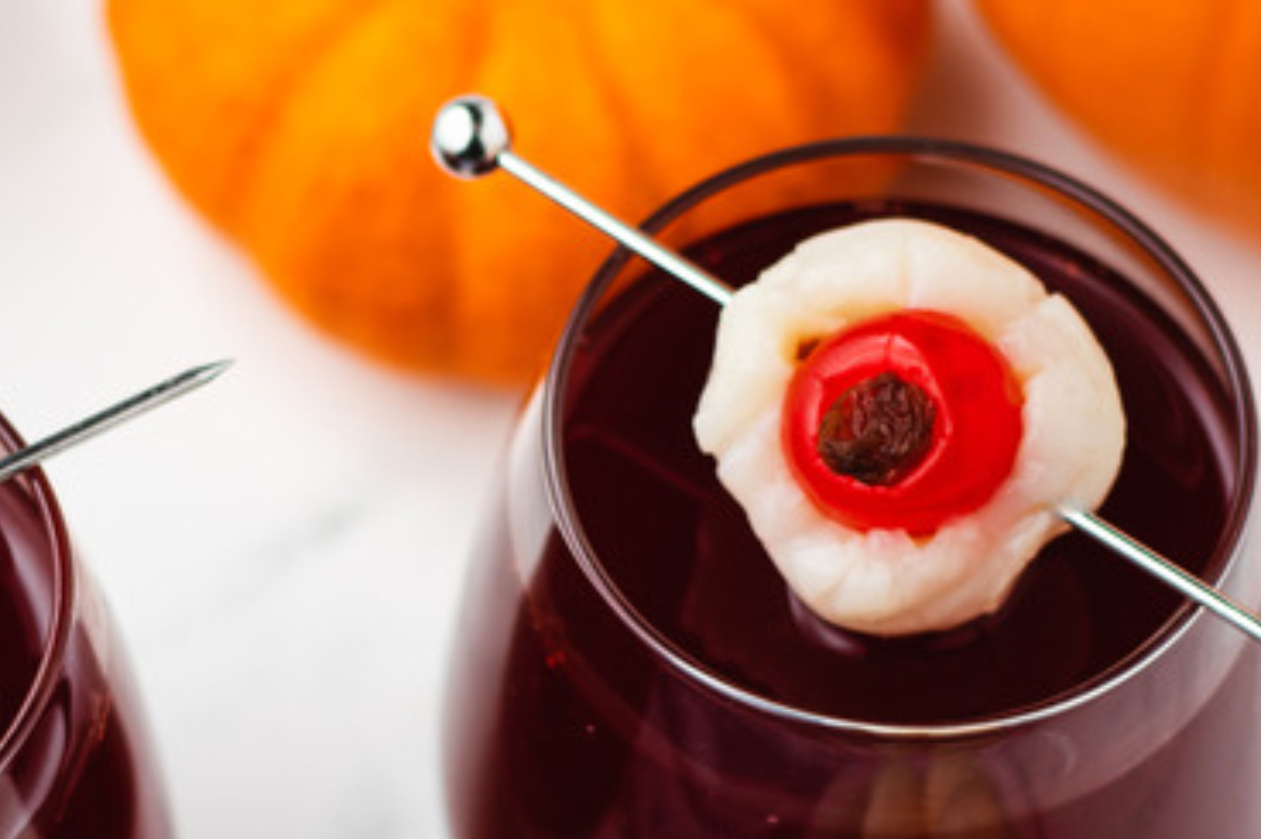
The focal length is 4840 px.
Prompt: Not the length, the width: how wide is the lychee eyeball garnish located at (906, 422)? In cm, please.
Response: Approximately 3.6 cm

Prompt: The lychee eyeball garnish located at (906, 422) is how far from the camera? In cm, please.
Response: Approximately 43.4 cm

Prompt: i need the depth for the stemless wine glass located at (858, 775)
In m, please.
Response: Approximately 0.442 m

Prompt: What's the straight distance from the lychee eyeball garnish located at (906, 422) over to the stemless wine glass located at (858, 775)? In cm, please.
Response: Approximately 3.3 cm

